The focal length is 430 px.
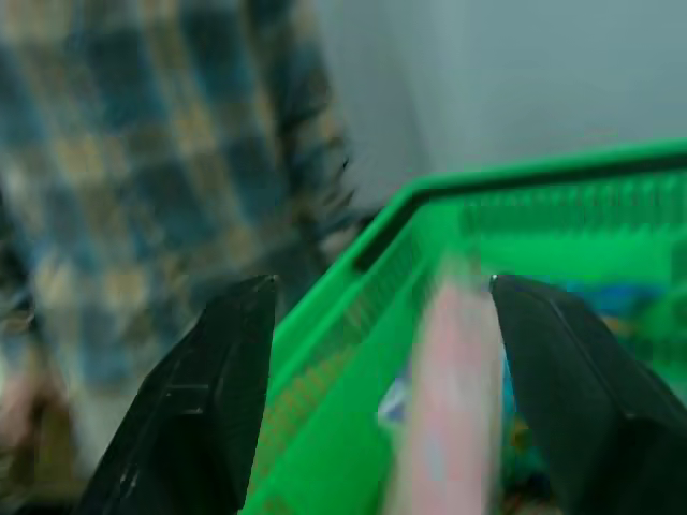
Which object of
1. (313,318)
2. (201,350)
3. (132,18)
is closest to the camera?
(201,350)

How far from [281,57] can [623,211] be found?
0.452 m

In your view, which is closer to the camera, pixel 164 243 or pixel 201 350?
pixel 201 350

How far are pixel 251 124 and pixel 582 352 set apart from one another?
0.534 metres

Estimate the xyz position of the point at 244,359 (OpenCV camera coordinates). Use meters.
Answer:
(-0.017, 0.018, 0.075)

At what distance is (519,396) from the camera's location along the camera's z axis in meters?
0.087

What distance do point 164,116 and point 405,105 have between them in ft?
1.807

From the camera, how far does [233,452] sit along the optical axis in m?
0.069

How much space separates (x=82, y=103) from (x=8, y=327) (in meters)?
0.369

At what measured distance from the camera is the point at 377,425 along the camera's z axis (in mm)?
344

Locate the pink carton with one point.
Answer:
(452, 407)

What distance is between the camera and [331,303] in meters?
0.341

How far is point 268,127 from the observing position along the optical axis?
0.556 meters

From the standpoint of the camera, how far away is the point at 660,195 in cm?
29.4

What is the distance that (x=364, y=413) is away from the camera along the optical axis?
1.109ft

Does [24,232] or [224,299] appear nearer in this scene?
[224,299]

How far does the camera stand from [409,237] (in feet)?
1.296

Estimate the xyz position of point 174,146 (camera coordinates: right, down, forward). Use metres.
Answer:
(-0.200, -0.134, 0.499)
